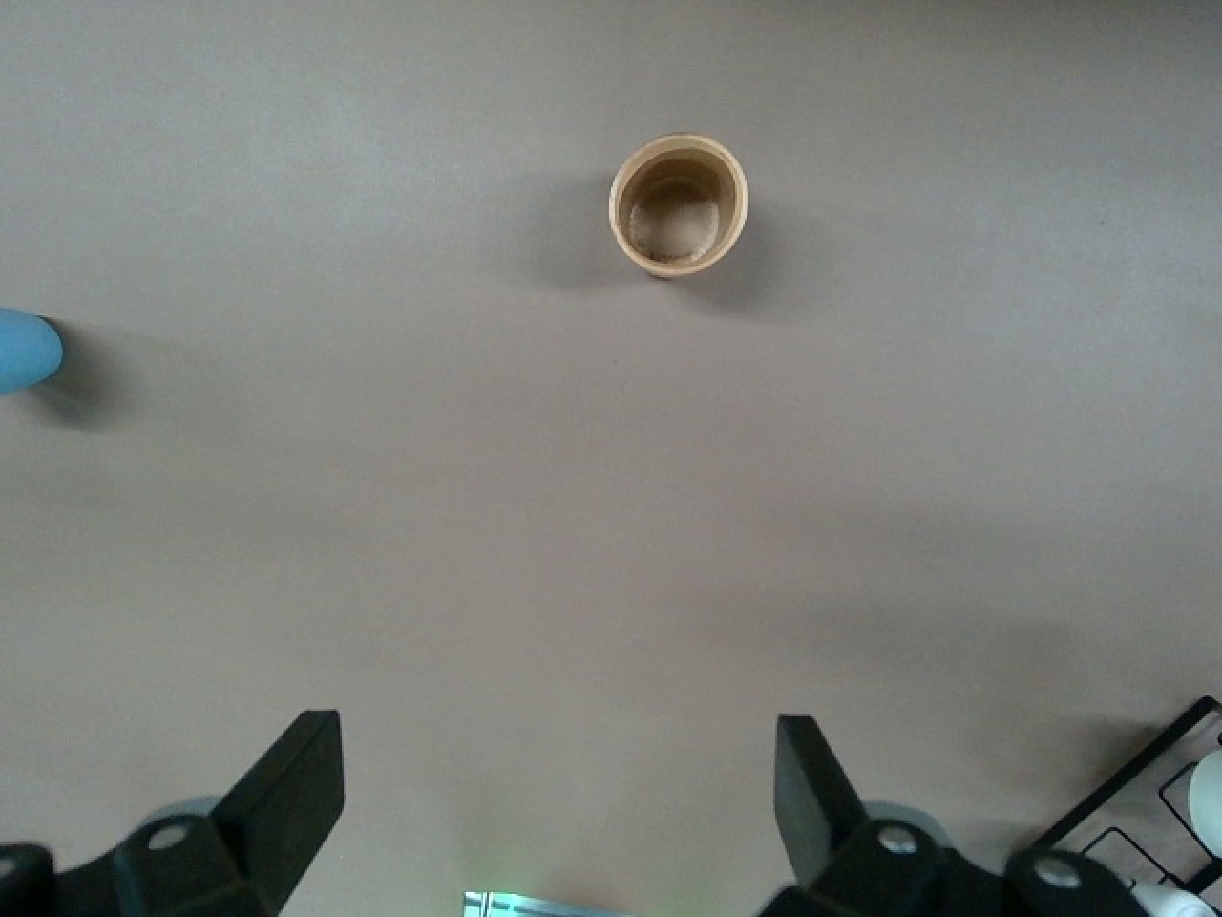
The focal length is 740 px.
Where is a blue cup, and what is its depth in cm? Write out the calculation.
Position in the image: (23, 352)
Endpoints: (32, 314), (32, 386)
Span in the image = 386 - 314 = 72 px
True span ≈ 5.8 cm
Depth = focal length × true span / span in the image = 740 × 5.8 / 72 = 59.6 cm
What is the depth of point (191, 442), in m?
0.62
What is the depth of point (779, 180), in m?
0.55
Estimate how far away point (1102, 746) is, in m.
0.64
